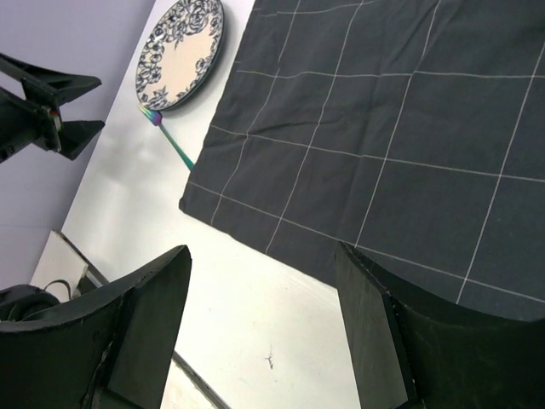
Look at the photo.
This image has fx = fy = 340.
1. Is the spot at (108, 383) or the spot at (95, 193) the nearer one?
The spot at (108, 383).
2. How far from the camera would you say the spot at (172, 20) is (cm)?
About 60 cm.
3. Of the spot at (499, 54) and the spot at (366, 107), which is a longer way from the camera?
The spot at (366, 107).
